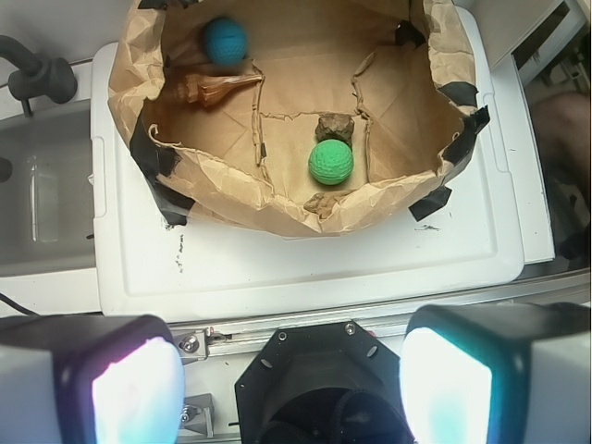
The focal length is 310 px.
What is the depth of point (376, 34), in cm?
30.6
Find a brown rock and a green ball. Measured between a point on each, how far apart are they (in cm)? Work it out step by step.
Brown rock: at (334, 127), depth ≈ 28.0 cm
Green ball: at (330, 162), depth ≈ 26.7 cm
Difference in the image plane ≈ 3.6 cm
Depth difference = 28.0 − 26.7 = 1.3 cm
Straight-line distance = √(difference in the image plane² + depth difference²) = √(3.6² + 1.3²) = 3.8 cm
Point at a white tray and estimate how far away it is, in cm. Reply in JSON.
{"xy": [305, 259], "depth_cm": 29.6}
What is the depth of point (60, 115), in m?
0.33
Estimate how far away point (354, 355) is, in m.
0.27
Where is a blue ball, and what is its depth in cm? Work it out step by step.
Position in the image: (225, 41)
Edge pixels: (203, 42), (247, 42)
Apparent size = 247 − 203 = 44 px
Actual size ≈ 4.2 cm
Depth = focal length × actual size ÷ apparent size = 310 × 4.2 ÷ 44 = 29.6 cm
